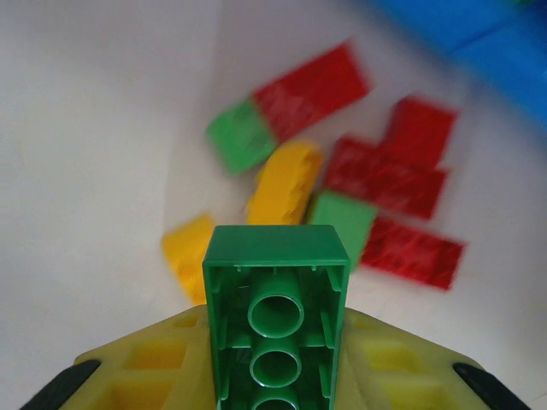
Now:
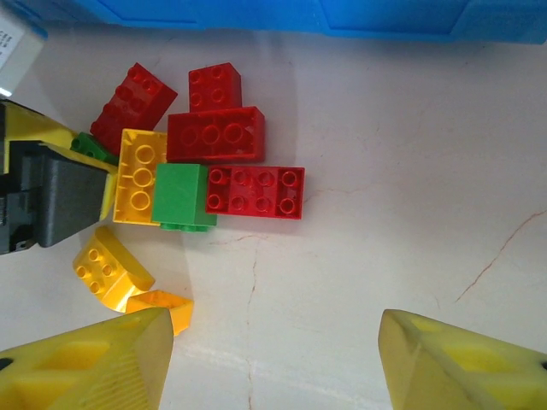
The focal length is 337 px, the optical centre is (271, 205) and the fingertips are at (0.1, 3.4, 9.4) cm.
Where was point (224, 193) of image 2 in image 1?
[378, 247]
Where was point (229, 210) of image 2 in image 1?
[380, 266]
